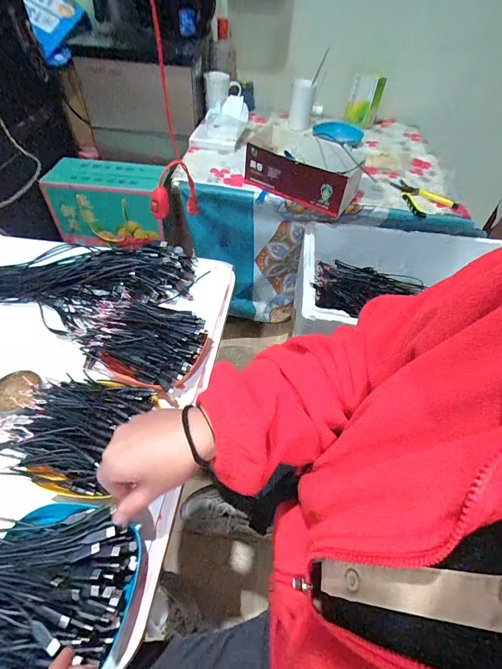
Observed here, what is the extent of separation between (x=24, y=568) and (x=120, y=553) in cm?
7.9

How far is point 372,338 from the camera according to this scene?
1.113ft

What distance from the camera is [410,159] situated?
3.156 feet

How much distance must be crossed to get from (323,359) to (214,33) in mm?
1032

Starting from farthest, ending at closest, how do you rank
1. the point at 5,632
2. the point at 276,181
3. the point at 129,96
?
the point at 129,96 > the point at 276,181 > the point at 5,632

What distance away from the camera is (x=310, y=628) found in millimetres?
252

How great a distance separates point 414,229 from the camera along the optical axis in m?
0.843

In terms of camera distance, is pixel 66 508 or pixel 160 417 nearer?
pixel 160 417

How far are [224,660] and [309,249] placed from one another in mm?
709

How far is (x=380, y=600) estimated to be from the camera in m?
0.206

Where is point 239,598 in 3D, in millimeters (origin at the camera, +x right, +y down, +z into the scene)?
(-24, 571, 734)

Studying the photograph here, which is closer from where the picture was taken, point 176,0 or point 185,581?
point 185,581

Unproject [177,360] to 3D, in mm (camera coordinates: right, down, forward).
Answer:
(-97, 35, 448)

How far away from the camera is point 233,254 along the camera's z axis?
3.177 ft

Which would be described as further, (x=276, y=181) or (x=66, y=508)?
(x=276, y=181)

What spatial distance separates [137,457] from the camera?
290 millimetres

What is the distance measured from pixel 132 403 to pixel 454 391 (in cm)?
34.0

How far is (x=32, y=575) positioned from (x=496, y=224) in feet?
5.657

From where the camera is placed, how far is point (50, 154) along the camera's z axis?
1.045 m

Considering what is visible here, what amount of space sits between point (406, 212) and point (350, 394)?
65.4cm

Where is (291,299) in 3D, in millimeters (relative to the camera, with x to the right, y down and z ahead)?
(129, -115, 1096)

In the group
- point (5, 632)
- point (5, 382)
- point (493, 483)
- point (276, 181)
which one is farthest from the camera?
point (276, 181)

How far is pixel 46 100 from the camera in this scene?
3.129ft
